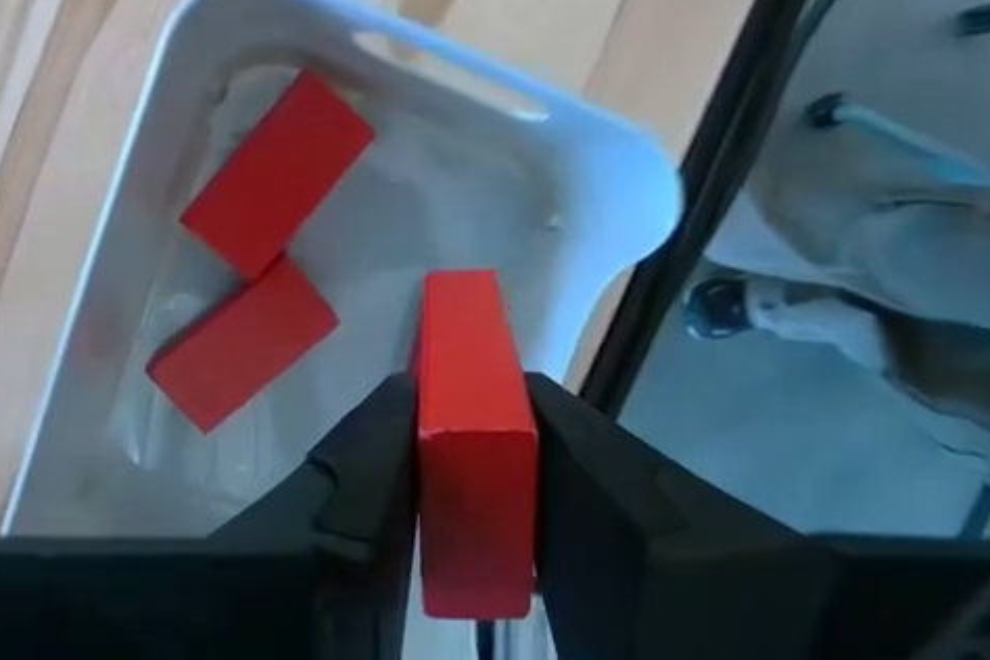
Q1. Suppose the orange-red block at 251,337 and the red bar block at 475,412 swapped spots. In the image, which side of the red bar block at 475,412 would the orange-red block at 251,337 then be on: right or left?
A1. right

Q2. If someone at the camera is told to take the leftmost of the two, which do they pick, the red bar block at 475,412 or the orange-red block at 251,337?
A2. the orange-red block

